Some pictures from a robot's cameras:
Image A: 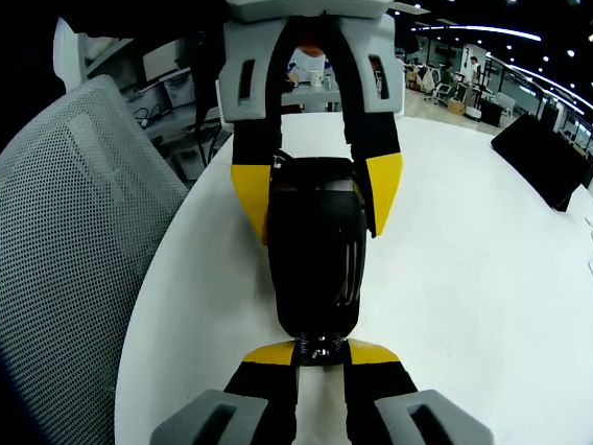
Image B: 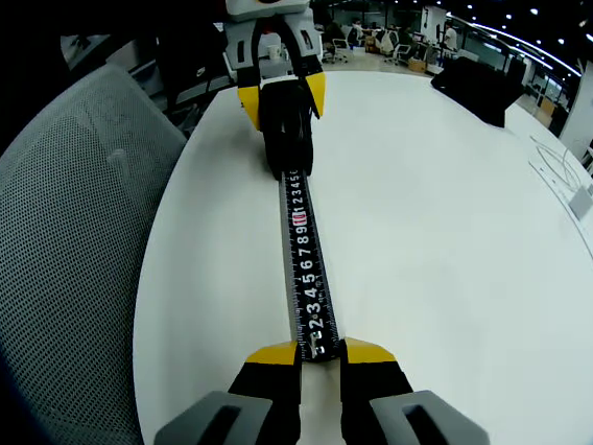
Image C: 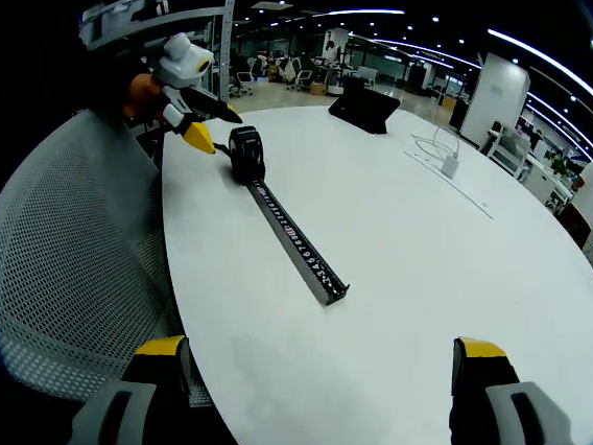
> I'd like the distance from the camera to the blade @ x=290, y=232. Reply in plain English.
From where the picture was taken, the blade @ x=290, y=232 is about 10.8 inches away.
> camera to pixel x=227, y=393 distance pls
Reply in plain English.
Relative to the camera, pixel x=227, y=393 sits at a depth of 5.7 inches.
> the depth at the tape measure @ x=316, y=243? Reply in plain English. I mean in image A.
The distance between the camera and the tape measure @ x=316, y=243 comes out to 3.5 inches.
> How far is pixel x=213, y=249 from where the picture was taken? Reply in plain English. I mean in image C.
Seen from the camera, pixel x=213, y=249 lies at a depth of 10.4 inches.
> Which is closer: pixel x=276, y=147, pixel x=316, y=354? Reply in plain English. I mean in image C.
Looking at pixel x=276, y=147 and pixel x=316, y=354, what sits nearer the lens is pixel x=316, y=354.
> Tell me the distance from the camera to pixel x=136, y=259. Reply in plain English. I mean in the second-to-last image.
From the lens, pixel x=136, y=259 is about 7.5 inches away.
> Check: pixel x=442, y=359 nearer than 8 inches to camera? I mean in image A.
Yes.
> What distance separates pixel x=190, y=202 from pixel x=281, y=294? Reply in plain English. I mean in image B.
The 3D distance between pixel x=190, y=202 and pixel x=281, y=294 comes to 5.6 inches.
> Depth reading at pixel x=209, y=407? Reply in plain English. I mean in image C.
Pixel x=209, y=407 lies at roughly 5.3 inches from the camera.
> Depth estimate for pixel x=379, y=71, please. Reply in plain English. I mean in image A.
The estimated depth of pixel x=379, y=71 from the camera is 3.5 inches.
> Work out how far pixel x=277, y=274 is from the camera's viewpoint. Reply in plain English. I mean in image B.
Along the camera's viewing axis, pixel x=277, y=274 is 6.0 inches out.
